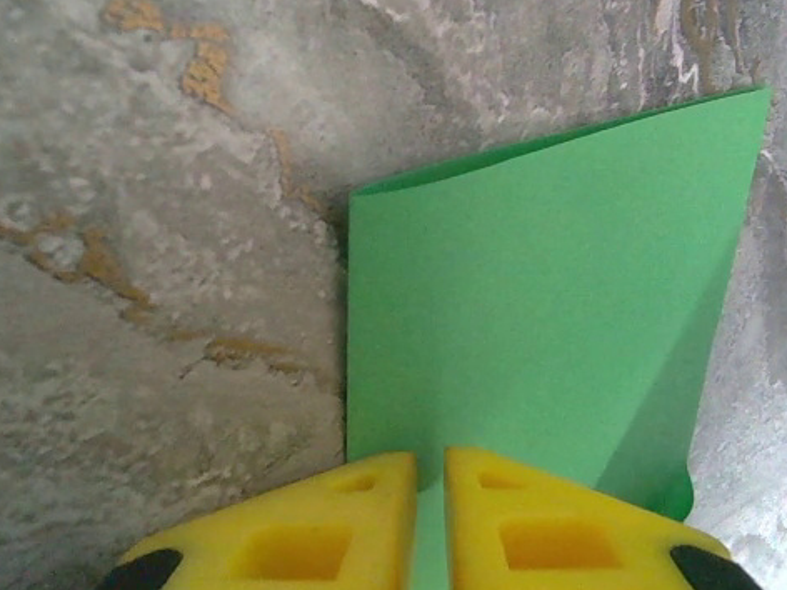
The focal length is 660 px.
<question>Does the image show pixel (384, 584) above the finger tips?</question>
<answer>No.</answer>
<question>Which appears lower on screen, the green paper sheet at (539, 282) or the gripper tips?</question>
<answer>In the photo, the gripper tips appear lower than the green paper sheet at (539, 282).</answer>
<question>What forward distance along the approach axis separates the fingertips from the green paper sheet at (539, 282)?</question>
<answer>1.7 centimeters ahead.</answer>
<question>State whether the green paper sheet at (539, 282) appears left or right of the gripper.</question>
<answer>My answer: right.</answer>
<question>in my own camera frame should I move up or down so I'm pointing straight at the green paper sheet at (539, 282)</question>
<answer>Up, in the camera frame.</answer>
